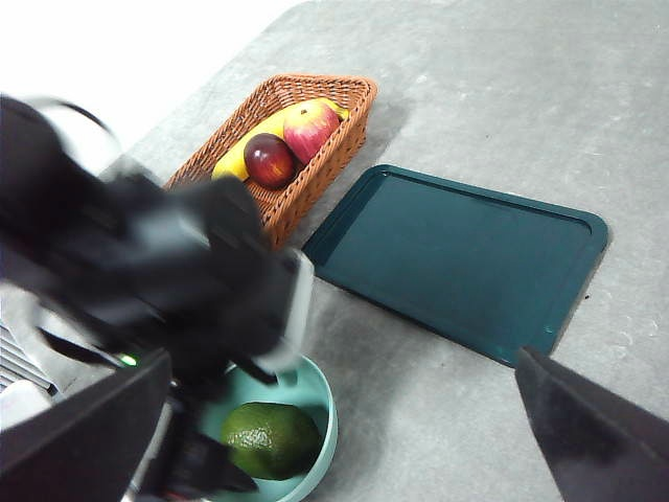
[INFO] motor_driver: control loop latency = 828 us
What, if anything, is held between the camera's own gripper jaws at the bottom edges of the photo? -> Nothing appears to be held between the open jaws.
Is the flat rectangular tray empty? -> Yes, it's empty.
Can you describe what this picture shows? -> A grey table holds a wicker basket of fruit, a dark teal tray and a light teal bowl with a green fruit in it, with a blurry black robotic device in front.
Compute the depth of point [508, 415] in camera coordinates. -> 348mm
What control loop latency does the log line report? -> The log reports a control loop latency of 828 us.
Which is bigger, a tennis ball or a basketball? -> A basketball.
